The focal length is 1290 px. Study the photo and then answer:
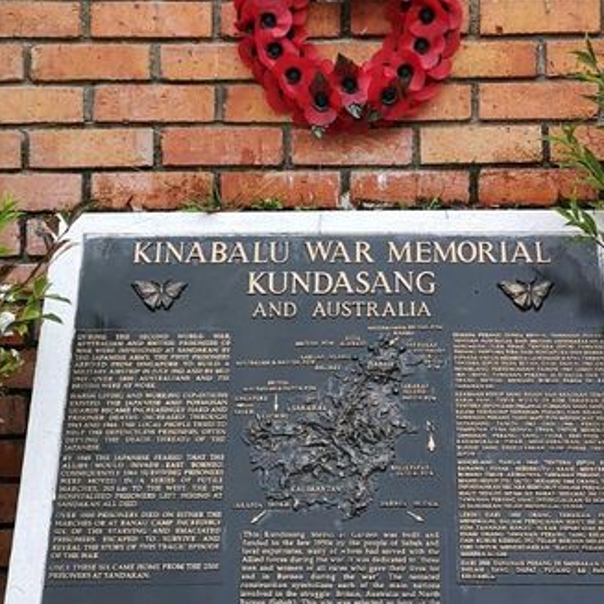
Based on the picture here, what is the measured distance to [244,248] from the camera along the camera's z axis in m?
3.17

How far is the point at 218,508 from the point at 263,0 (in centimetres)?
132

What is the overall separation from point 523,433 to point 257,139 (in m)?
1.08

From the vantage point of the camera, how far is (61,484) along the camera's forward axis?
2.87 m

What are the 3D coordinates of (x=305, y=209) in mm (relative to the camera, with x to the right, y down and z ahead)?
(10, -242, 3372)

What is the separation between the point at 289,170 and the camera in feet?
11.1

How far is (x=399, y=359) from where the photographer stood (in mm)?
2981

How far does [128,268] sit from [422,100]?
885 mm

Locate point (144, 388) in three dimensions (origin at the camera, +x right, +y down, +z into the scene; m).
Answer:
(-0.35, 0.20, 2.97)

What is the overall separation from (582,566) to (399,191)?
112 centimetres

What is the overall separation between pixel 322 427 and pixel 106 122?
1.07 metres

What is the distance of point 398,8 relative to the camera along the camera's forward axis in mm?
3367

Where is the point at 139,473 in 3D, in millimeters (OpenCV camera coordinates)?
(-353, 373, 2875)

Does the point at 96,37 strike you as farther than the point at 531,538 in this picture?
Yes

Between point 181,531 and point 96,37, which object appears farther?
point 96,37

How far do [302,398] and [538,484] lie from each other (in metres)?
0.56

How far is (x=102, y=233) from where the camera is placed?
126 inches

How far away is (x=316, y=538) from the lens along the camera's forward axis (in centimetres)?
279

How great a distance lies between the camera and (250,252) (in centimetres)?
317

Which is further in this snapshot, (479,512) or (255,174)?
(255,174)

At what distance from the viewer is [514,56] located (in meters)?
3.36
